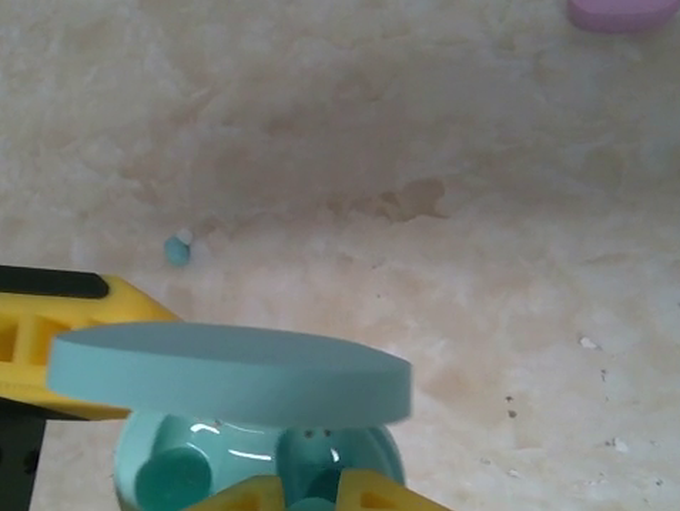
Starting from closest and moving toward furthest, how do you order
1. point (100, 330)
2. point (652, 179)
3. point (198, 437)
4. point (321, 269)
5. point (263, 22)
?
point (100, 330), point (198, 437), point (652, 179), point (321, 269), point (263, 22)

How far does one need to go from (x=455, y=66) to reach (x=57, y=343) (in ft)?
1.097

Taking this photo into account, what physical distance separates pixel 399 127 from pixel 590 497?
0.241 m

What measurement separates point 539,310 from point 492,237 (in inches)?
1.96

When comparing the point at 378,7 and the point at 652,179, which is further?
the point at 378,7

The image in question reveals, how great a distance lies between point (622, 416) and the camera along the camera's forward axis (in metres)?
0.293

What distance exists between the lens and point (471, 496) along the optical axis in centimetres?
30.8

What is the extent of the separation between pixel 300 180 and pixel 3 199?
0.288m

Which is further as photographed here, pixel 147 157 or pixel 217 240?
pixel 147 157

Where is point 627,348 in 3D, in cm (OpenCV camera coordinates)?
(15.1, 4.9, 30.0)

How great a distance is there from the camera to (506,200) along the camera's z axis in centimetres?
33.7

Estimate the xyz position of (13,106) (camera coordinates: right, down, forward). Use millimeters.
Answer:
(-298, -136, 502)

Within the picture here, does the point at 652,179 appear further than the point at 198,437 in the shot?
Yes

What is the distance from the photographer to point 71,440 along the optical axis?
1.329ft

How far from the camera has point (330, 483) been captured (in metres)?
0.098

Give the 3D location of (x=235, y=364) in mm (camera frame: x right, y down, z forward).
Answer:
(-13, 14, 71)

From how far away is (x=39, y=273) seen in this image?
0.381 ft

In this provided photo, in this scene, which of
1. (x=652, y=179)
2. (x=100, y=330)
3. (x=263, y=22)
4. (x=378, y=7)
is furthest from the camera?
(x=263, y=22)

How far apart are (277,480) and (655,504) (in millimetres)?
273

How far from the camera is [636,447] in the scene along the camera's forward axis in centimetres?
28.8

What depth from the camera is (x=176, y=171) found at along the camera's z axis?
423mm

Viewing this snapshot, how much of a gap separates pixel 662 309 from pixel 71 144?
0.445m

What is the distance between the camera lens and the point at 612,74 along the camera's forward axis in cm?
33.3
